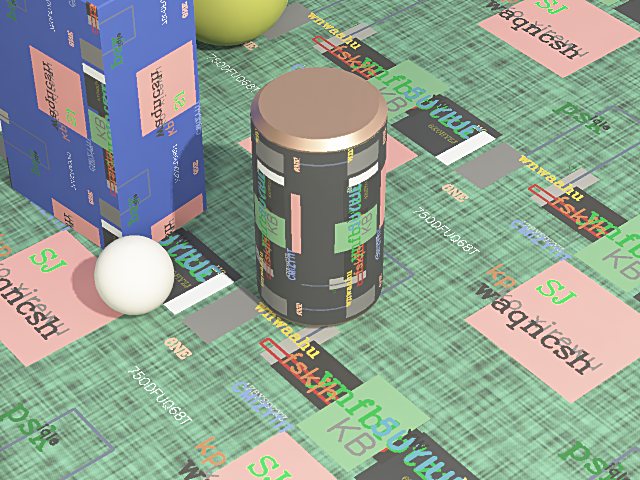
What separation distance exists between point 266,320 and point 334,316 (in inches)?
1.47

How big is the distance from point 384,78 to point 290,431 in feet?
0.964

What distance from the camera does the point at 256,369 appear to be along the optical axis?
0.830 m

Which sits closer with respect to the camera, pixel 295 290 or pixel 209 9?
pixel 295 290

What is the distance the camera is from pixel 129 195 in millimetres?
864

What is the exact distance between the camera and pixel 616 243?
0.900m

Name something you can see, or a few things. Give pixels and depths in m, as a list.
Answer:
- ball (134, 275): 0.832 m

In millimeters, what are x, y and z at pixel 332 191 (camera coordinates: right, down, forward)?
(6, -23, 788)

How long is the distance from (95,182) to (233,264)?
0.086m

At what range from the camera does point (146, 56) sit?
82.3 centimetres

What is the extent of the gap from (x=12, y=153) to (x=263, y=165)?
0.187m

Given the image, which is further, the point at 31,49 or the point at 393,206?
the point at 393,206

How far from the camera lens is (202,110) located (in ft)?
3.253

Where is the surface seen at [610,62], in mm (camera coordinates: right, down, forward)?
(180, -110, 1027)

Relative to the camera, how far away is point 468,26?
1057 millimetres

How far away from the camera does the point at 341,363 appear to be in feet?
2.732

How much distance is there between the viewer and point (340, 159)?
2.548ft

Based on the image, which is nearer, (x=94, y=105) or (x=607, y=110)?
(x=94, y=105)
